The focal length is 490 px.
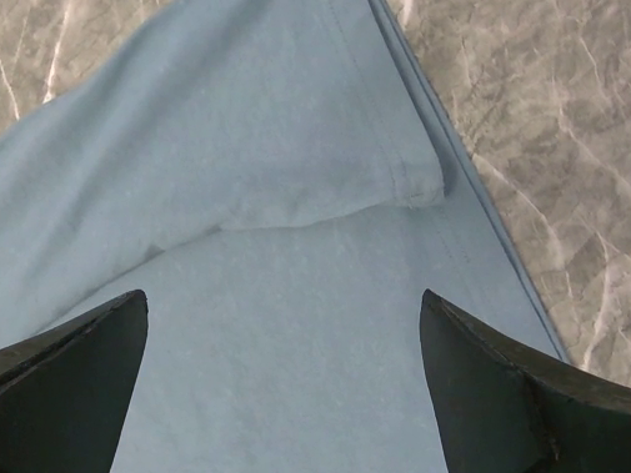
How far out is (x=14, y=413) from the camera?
0.079m

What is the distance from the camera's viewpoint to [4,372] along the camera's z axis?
82 millimetres

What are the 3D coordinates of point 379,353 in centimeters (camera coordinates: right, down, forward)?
(3.3, 6.2, 25.7)

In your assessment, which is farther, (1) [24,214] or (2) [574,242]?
(1) [24,214]

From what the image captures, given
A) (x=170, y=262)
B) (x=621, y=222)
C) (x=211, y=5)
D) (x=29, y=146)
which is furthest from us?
(x=29, y=146)

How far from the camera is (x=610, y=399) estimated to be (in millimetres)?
72

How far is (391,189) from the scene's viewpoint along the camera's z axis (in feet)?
0.801

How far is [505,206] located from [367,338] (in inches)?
3.74

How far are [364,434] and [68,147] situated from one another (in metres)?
0.246

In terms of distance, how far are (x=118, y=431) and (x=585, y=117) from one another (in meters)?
0.220

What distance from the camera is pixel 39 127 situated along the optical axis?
0.305 meters

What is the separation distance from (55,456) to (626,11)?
0.256 meters

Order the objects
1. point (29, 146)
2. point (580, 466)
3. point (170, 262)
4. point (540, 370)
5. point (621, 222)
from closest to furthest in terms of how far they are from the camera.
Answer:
point (580, 466)
point (540, 370)
point (621, 222)
point (170, 262)
point (29, 146)

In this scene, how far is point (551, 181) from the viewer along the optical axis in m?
0.226

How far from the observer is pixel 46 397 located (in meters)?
0.089

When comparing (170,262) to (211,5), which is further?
(170,262)

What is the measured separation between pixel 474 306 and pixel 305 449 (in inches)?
4.96

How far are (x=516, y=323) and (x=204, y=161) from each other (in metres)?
0.183

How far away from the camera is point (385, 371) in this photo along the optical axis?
258mm

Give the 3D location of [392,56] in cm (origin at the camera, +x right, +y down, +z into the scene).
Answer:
(3.7, -8.7, 23.9)

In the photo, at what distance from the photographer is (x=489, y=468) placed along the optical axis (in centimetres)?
9.4

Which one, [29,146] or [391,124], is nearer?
[391,124]

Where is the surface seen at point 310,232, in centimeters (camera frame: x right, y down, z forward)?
(-0.3, -0.2, 26.1)
